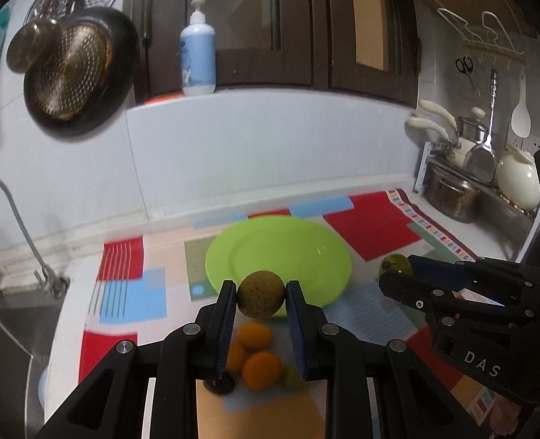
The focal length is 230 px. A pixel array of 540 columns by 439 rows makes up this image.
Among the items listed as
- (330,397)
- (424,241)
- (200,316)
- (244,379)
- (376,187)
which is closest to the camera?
(330,397)

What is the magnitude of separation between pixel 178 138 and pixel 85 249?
0.29m

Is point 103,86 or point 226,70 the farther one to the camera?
point 226,70

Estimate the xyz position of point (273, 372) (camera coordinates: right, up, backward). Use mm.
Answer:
(5, -141, -175)

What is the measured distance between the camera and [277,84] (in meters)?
0.41

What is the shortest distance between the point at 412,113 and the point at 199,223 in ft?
1.98

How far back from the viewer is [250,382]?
0.17m

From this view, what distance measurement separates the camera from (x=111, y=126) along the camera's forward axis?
10.95 inches

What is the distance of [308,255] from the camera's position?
1.167 ft

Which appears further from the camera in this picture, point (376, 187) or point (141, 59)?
point (376, 187)

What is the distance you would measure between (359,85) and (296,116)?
0.24m

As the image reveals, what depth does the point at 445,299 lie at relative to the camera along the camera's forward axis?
3.52 inches

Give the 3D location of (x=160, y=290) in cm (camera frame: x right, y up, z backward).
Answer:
(-15.9, -10.3, -29.0)

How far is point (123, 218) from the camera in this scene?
0.36 metres

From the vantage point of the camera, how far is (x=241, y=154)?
394 millimetres

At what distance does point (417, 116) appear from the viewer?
486 millimetres

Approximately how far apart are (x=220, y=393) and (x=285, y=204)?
1.183 feet

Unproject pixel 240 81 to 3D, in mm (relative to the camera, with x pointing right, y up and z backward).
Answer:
(-55, 270, -381)

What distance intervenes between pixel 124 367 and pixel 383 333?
281 mm

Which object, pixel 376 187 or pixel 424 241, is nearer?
pixel 424 241

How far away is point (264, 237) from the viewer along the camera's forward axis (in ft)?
1.28

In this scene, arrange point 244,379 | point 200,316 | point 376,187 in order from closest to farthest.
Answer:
1. point 200,316
2. point 244,379
3. point 376,187

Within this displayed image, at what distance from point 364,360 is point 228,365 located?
17.0 centimetres
